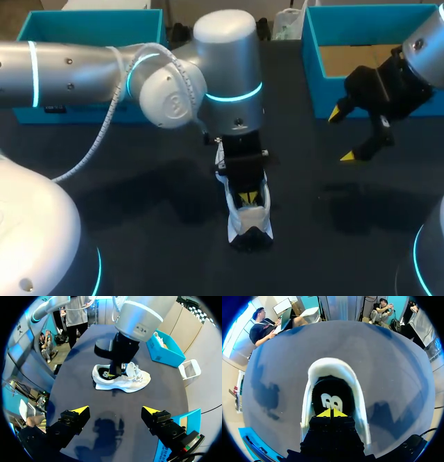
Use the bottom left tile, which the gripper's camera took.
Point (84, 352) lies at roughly 46cm from the camera.
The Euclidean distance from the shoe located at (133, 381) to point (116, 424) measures 21cm.
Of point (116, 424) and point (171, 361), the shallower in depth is point (116, 424).
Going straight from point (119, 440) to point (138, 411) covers 17cm.
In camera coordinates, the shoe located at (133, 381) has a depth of 31cm.
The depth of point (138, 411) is 32cm.
